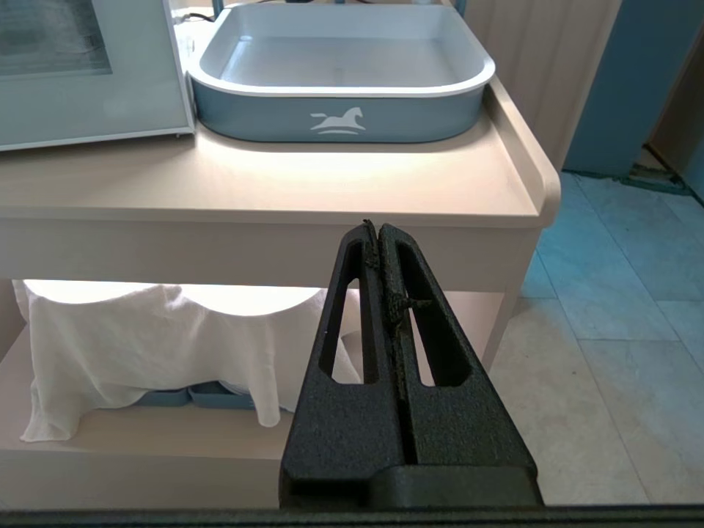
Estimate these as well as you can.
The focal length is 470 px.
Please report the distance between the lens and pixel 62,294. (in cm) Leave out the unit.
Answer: 67.4
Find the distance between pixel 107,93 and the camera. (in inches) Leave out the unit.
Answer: 17.6
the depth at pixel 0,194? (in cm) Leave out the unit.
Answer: 42.3
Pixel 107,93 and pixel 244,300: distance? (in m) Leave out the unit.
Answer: 0.313
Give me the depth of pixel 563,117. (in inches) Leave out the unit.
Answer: 41.9
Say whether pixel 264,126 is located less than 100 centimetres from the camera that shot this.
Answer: Yes
